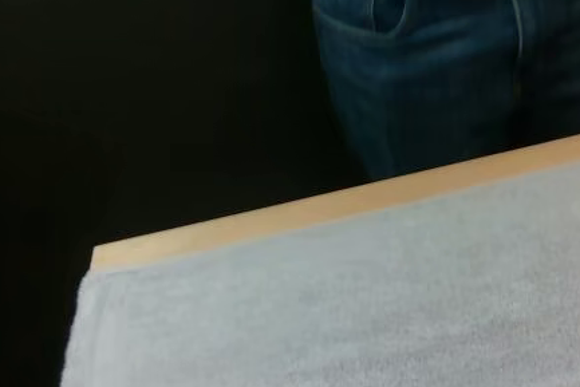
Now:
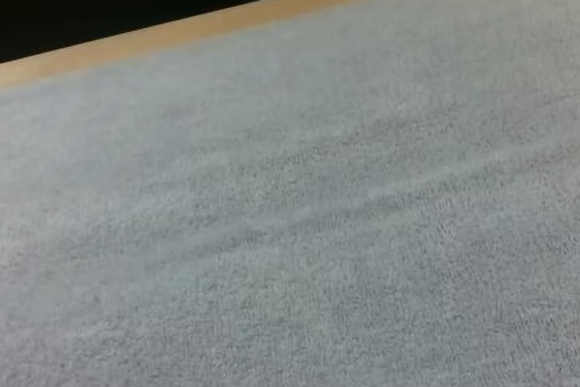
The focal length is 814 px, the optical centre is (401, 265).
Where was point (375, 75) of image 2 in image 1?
[488, 270]
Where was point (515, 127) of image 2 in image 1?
out of view
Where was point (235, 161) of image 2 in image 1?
[363, 354]
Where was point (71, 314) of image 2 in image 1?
out of view
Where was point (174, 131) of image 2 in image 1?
[310, 318]
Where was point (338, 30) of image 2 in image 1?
[454, 218]
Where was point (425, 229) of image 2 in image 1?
out of view
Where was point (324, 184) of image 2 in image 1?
[444, 385]
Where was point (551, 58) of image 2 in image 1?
out of view
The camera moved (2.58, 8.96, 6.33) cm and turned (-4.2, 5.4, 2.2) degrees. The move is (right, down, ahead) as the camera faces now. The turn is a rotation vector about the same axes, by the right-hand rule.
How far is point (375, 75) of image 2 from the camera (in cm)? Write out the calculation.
Match in image 1: (488, 270)
Lens distortion: small
Without the rotation = (488, 270) rotated by (4.2, -5.4, -2.2) degrees = (410, 208)
Shift in y = 208 - 75 = 133 px
Pixels from centre = 208 - 265 = -57 px
Depth = (focal length * move down - pixels from centre * move ahead) / shift = (814 * 8.96 - (-57) * 6.33) / 133 = (7293.44 - (-360.81)) / 133 = 7654.25 / 133 = 57.6 cm
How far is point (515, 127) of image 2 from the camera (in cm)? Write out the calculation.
Match in image 1: out of view, so can't triangulate
Depth ≈ 50.9 cm
